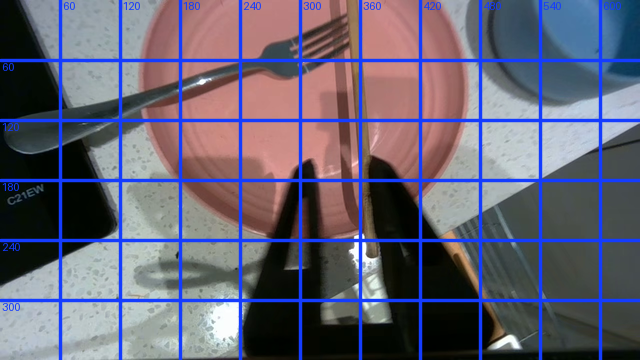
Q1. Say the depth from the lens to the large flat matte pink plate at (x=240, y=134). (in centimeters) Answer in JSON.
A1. {"estimate_cm": 22.2}

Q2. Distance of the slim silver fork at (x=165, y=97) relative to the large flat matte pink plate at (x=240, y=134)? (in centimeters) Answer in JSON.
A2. {"estimate_cm": 5.1}

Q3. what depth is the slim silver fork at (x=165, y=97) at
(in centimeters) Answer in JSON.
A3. {"estimate_cm": 19.7}

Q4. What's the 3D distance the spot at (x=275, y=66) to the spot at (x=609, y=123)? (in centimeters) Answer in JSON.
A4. {"estimate_cm": 26.5}

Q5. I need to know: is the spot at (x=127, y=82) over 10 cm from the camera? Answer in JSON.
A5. {"estimate": true}

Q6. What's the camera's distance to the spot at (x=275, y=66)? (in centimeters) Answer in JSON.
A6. {"estimate_cm": 22.6}

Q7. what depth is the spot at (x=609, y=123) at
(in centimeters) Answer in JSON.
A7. {"estimate_cm": 25.3}

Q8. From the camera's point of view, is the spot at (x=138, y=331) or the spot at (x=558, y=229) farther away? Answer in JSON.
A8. {"estimate": "spot at (x=558, y=229)"}

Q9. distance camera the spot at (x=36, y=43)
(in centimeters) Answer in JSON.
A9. {"estimate_cm": 22.2}

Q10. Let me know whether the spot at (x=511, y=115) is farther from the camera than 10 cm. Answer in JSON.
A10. {"estimate": true}

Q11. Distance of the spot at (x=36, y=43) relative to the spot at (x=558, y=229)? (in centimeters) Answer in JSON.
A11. {"estimate_cm": 68.9}

